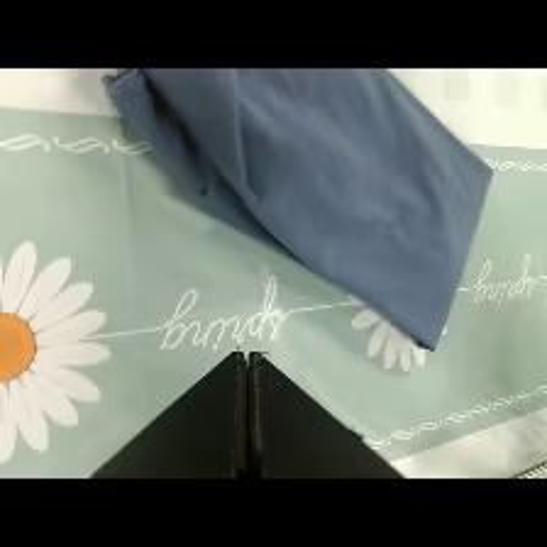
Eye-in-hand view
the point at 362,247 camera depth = 18.4 in.
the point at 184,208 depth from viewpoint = 15.1 in.
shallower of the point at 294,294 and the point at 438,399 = The point at 294,294.
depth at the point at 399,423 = 19.0 in.
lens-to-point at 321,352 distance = 17.3 in.
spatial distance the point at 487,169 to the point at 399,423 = 9.8 in.
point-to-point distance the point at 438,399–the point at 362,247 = 6.1 in.
